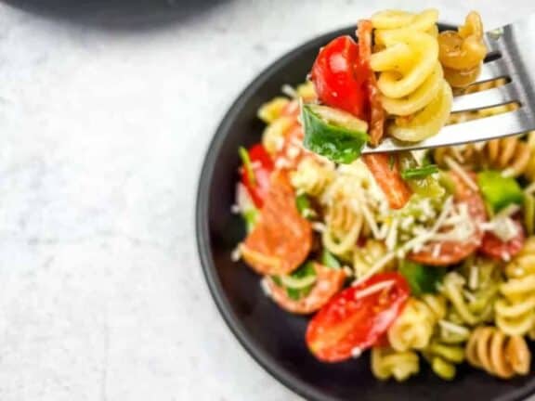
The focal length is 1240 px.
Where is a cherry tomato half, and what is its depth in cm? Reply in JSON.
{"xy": [357, 317], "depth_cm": 33.8}
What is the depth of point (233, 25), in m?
0.40
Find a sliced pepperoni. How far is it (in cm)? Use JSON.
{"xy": [278, 232], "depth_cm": 34.4}
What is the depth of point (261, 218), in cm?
34.8
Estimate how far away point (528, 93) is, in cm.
29.6
